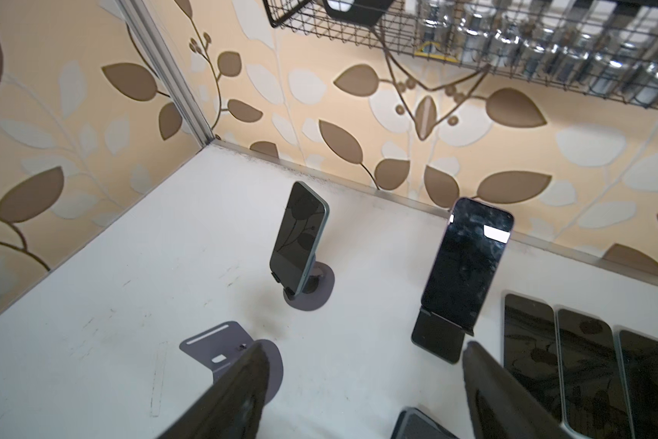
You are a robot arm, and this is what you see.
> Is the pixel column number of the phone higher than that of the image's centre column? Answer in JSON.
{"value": "yes"}
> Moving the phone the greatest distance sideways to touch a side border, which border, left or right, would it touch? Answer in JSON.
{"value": "left"}
